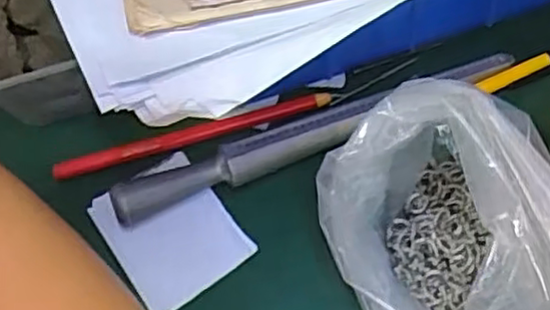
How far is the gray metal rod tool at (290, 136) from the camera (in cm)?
37.4
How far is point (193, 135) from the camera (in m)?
0.381
